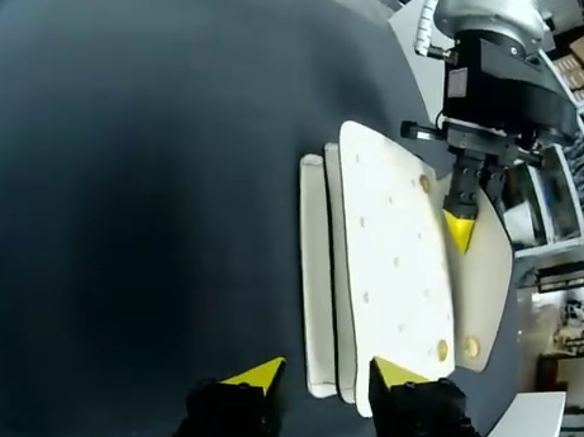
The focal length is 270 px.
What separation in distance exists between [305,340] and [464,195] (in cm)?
17.4

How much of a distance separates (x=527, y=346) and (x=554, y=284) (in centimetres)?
188.7

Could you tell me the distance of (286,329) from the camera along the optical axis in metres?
0.177

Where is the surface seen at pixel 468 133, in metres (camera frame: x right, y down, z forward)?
(0.127, -0.069, 0.163)

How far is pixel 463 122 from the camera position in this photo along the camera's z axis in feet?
0.540

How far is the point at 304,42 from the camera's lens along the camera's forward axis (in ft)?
0.986

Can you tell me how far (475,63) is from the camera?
13.7 centimetres

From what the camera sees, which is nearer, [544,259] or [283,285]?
[283,285]

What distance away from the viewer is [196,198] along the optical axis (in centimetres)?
17.7

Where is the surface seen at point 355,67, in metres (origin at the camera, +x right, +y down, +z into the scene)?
(0.082, -0.222, 0.337)

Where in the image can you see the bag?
(395, 237)

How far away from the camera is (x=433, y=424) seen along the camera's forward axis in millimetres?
51

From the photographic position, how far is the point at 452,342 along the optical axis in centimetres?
18.8

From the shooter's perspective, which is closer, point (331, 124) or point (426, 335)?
point (426, 335)

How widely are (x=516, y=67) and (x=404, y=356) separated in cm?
23.3

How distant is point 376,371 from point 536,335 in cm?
416.6

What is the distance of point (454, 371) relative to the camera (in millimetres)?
258

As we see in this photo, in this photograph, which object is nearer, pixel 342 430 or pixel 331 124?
pixel 342 430
